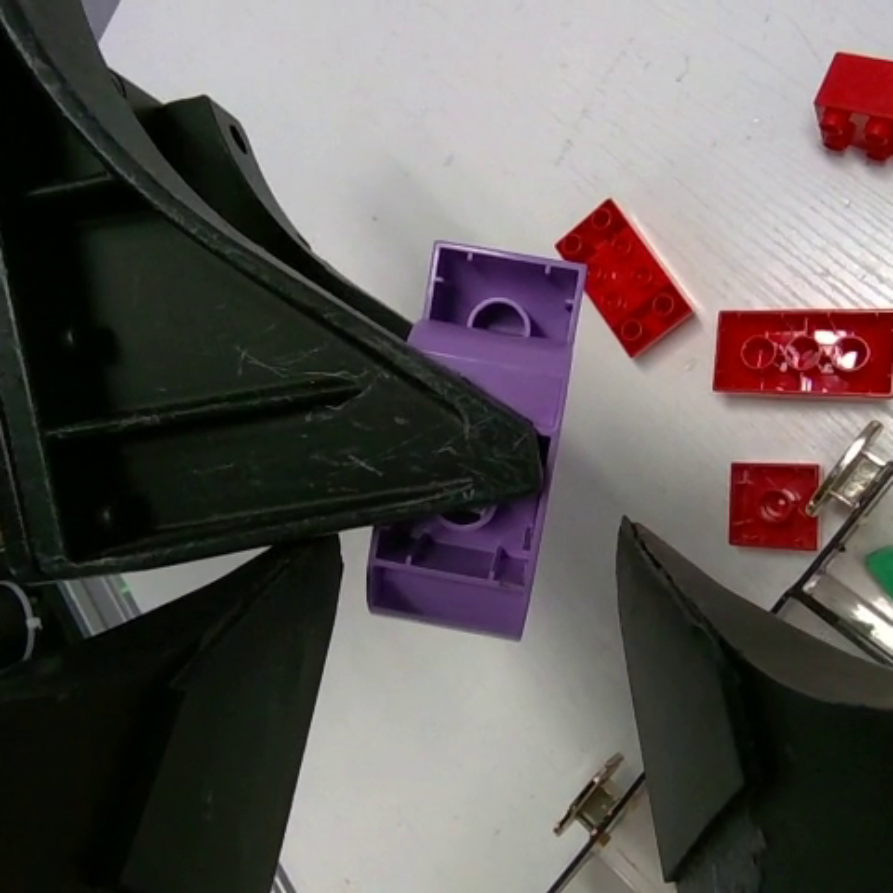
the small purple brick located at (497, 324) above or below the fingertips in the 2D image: Above.
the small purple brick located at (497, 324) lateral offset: Right: 0.4 cm.
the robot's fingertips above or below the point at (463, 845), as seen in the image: Above.
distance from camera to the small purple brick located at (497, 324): 15.4 cm.
